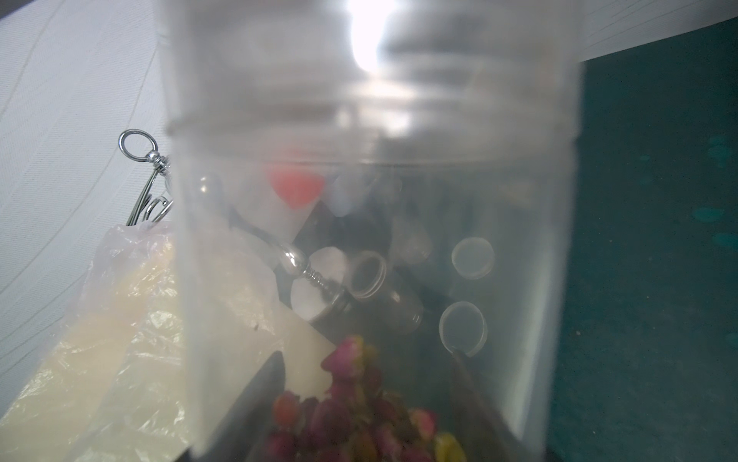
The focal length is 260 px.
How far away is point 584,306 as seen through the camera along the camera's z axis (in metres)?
0.256

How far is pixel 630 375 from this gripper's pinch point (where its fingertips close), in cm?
26.0

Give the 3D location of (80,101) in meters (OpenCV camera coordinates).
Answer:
(-0.441, -0.177, 0.400)

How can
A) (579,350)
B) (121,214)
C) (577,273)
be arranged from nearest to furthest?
1. (579,350)
2. (577,273)
3. (121,214)

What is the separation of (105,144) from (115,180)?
55 millimetres

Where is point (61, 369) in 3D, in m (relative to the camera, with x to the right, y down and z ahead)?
(-0.286, 0.129, 0.243)

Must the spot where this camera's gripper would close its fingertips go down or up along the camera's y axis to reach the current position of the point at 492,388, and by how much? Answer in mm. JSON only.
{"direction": "down", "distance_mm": 98}

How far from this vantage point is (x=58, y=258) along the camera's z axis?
39.9cm

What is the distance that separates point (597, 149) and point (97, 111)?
0.743 meters

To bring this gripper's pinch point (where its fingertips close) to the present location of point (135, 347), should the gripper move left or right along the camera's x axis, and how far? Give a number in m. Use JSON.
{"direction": "left", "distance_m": 0.125}

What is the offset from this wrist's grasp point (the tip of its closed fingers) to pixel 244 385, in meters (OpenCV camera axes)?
(-0.116, 0.096, 0.155)

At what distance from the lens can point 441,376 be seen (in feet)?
0.631

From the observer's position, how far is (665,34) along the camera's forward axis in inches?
15.76

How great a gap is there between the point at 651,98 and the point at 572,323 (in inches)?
12.22

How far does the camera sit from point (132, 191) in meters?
0.452

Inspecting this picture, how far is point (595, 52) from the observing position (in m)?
0.455

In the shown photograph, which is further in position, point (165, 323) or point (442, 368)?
point (442, 368)

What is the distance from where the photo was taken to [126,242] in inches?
8.76

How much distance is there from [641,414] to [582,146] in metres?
0.295

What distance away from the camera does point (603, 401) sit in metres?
0.214

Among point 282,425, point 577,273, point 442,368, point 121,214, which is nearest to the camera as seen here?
point 282,425

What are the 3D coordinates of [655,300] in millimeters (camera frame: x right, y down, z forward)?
(260, 65, 230)

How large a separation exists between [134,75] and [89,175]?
175 mm

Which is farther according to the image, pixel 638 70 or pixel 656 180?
pixel 638 70

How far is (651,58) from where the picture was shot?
37.0 centimetres
